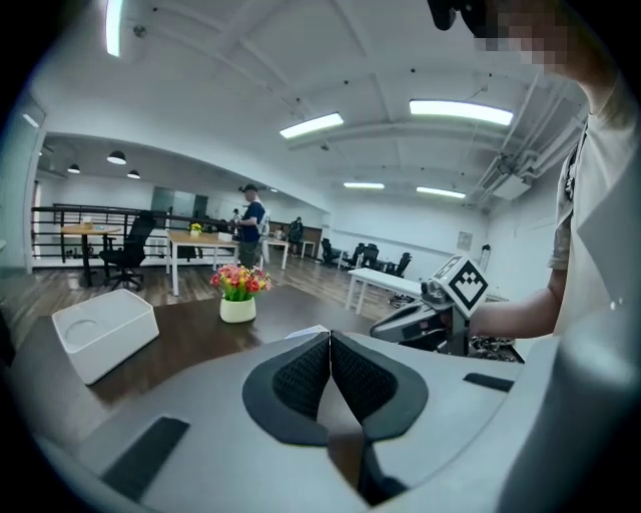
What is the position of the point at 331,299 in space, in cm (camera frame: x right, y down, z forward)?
(6.1, 81.4, 284.5)

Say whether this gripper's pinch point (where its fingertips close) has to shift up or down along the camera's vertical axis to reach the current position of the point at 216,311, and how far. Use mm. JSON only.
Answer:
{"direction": "down", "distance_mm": 147}

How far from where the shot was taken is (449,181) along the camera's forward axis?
11.209ft

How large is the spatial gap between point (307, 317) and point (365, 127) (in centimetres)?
376.4

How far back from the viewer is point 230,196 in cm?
492.8

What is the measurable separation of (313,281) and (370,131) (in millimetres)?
3760

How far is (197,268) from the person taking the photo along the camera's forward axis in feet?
8.676

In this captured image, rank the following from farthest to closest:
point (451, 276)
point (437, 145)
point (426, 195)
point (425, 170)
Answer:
point (426, 195), point (425, 170), point (437, 145), point (451, 276)

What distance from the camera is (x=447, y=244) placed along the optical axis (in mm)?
4319

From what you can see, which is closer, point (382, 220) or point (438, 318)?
point (438, 318)

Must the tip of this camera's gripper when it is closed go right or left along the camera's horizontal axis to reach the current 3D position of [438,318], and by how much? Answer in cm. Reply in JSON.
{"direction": "right", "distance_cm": 15.8}

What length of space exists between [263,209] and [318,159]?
332.2 centimetres

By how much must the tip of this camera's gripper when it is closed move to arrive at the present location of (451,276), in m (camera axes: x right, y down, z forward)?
(0.167, -0.026, 0.070)

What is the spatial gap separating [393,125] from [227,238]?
12.262ft

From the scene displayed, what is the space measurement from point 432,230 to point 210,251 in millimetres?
6995

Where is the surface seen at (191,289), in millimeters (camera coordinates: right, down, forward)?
(-2057, 490, 1815)

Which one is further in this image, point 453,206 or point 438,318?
point 453,206

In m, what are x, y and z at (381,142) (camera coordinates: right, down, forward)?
(1.282, -2.755, 3.041)

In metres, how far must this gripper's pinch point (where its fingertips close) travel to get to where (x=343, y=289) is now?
3.547

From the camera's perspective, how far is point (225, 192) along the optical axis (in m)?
4.819

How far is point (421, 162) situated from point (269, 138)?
4104 millimetres

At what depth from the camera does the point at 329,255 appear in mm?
5860

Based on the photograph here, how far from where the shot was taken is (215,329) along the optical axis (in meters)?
0.383

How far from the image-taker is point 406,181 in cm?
433.6

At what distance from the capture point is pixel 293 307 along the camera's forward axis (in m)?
0.647

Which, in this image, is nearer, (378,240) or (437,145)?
(437,145)

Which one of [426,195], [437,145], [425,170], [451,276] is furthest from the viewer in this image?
[426,195]
